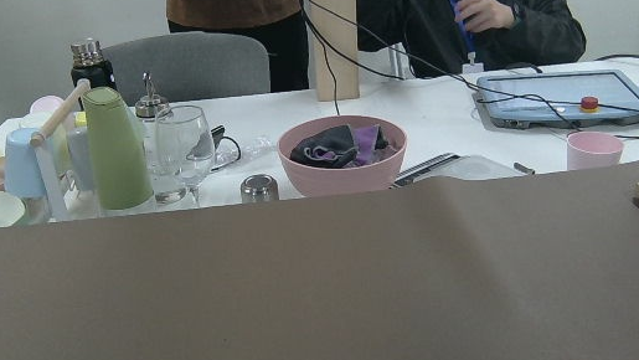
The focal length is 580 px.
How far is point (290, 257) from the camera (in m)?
0.606
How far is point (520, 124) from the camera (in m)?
1.086
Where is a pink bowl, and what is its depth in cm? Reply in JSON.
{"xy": [313, 181], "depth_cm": 79.4}
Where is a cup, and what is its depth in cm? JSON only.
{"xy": [591, 148], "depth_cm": 84.7}
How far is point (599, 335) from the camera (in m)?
0.478
